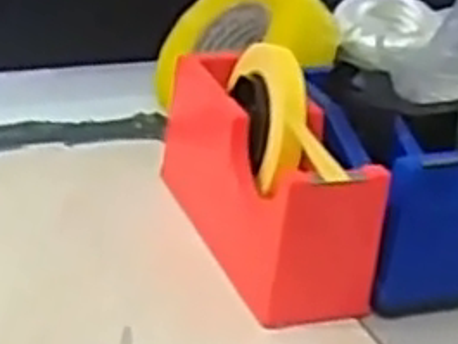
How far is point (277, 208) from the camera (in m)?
0.675
